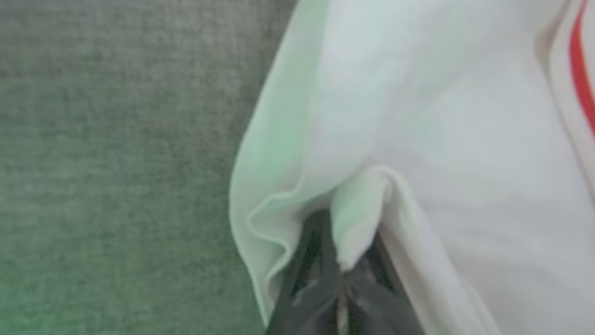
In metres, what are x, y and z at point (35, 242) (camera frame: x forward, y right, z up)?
(0.090, -0.049, -0.014)

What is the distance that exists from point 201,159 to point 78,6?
3.5cm

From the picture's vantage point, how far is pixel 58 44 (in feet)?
0.281

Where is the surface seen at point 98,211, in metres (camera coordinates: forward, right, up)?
(0.091, -0.038, -0.008)

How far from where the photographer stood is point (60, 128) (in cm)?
8.8

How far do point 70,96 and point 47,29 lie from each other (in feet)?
0.041

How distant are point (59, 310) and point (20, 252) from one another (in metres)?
0.013

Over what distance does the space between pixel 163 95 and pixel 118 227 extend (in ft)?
0.090

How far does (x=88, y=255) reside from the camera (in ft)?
0.302

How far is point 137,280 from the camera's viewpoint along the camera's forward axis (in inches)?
3.77

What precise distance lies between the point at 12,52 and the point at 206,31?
1.34 inches

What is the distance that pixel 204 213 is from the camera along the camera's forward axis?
97 millimetres

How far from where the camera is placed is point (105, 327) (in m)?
0.095

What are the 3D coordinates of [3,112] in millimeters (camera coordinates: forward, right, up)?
(86, -53, 10)

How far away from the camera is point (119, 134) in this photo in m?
0.089

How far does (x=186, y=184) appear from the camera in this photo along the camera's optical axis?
3.73 inches

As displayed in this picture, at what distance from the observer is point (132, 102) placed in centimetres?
8.9

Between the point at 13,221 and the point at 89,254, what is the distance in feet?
0.047
